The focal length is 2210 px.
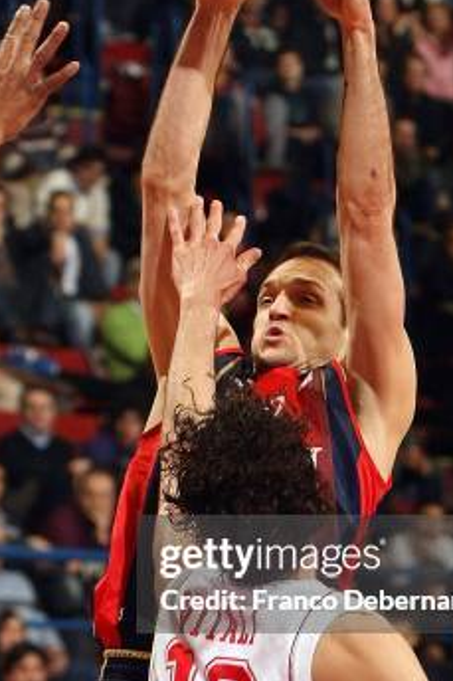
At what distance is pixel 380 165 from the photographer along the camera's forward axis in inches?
187

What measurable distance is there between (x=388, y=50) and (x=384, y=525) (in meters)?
3.98

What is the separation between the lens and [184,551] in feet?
12.0

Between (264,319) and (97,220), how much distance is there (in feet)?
23.1

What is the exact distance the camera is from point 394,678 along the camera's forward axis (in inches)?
132

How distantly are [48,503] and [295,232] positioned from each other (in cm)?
262

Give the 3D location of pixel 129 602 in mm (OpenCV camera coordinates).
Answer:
(-193, 521, 4388)

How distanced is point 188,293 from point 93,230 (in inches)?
302

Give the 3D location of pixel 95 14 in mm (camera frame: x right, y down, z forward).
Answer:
(-776, -1934, 13163)

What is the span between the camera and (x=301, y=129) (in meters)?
12.9

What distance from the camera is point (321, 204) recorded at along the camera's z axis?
1240 cm

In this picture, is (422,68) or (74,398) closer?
(74,398)

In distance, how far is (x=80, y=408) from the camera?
36.3 ft

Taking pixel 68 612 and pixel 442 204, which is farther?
pixel 442 204

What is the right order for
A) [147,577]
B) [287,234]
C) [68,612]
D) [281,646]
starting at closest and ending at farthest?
[281,646], [147,577], [68,612], [287,234]

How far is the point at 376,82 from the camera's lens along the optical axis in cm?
480

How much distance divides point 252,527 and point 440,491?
8020 millimetres

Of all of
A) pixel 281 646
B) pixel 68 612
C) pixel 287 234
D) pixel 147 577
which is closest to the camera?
pixel 281 646

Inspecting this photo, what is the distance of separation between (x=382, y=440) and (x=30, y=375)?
252 inches

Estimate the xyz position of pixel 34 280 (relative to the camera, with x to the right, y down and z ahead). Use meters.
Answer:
(-0.97, -0.31, 11.20)

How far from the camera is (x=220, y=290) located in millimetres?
4045

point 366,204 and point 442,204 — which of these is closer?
point 366,204

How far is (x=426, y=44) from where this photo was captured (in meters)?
13.9
